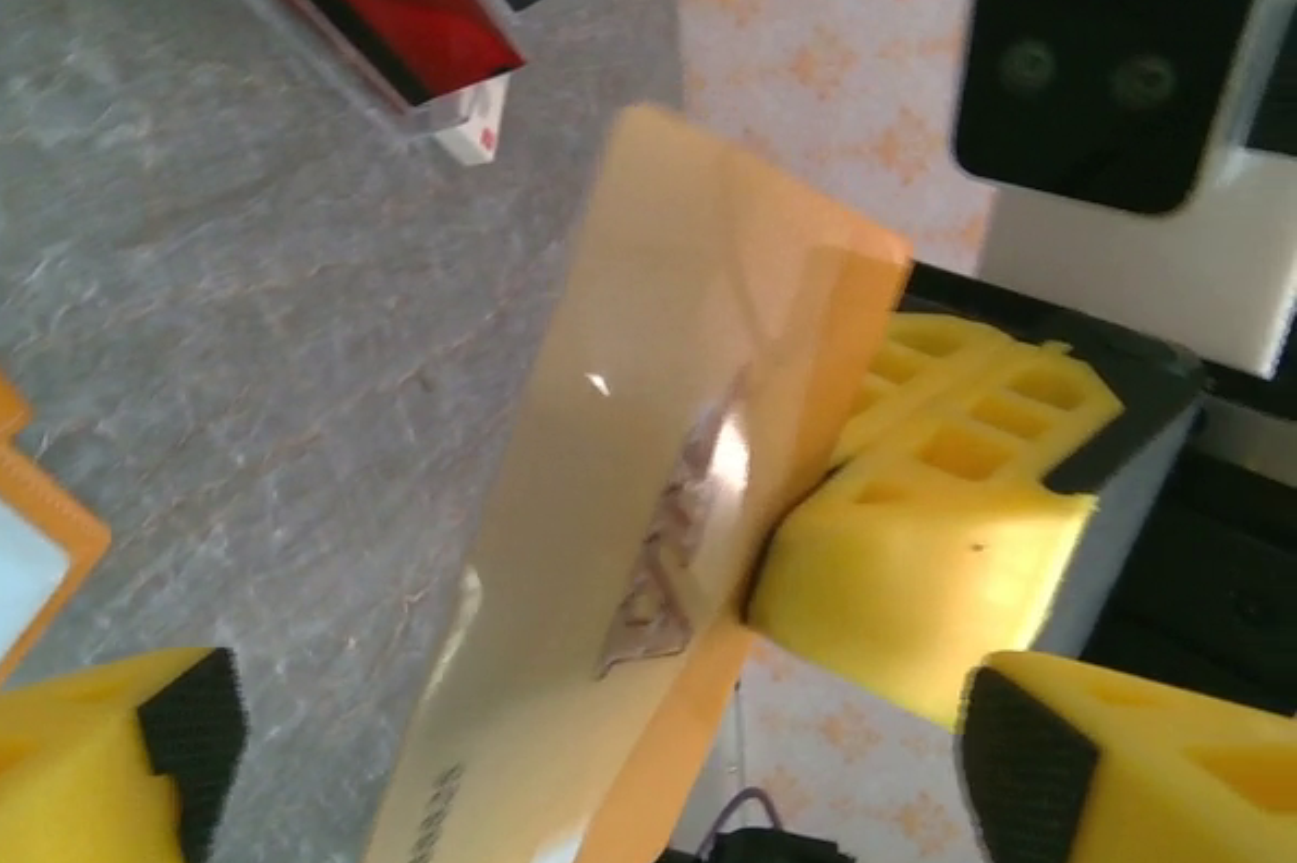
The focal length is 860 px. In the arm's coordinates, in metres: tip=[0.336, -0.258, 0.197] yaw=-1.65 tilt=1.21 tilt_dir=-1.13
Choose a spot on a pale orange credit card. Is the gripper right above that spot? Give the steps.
Pale orange credit card: at (665, 502)
Where the gripper would land: (599, 687)
Gap right in the image ≈ -0.010 m, after correcting for the viewing angle (in raw pixels, the point is right of the landing spot)
Gap up in the image ≈ 0.022 m
Image right, in the arm's axes = (cos(yaw), sin(yaw)) = (cos(-1.65), sin(-1.65)) = (-0.079, -0.997)
Image up, in the arm's axes = (-sin(yaw), cos(yaw)) = (0.997, -0.079)
Move = gap right × image right + gap up × image up = -0.010 × (-0.079, -0.997) + 0.022 × (0.997, -0.079) = (0.023, 0.008) m
Goal = tip + move = (0.336, -0.258) + (0.023, 0.008) = (0.359, -0.250) m
Length of the move = √(0.023² + 0.008²) = 0.024 m
Lined up (within 0.02 m)? 0.024 ≥ 0.02, so no
